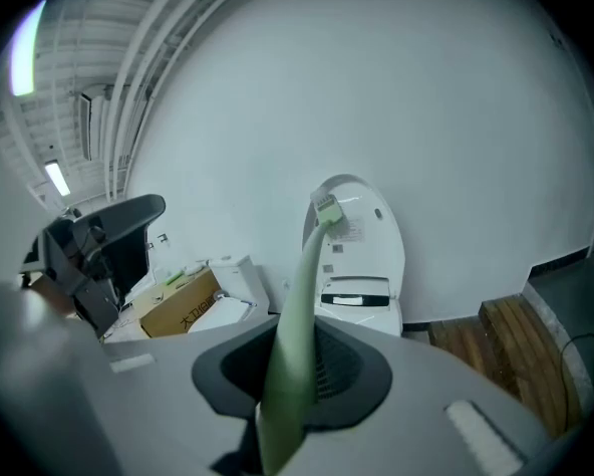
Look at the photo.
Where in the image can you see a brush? (x=296, y=326)
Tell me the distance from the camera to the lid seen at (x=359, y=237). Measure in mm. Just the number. 591
